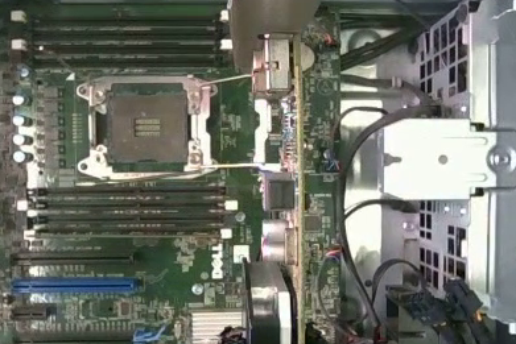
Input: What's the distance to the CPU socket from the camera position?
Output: 382 millimeters
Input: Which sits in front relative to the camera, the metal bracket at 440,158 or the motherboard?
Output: the metal bracket
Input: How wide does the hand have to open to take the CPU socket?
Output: 86 millimeters
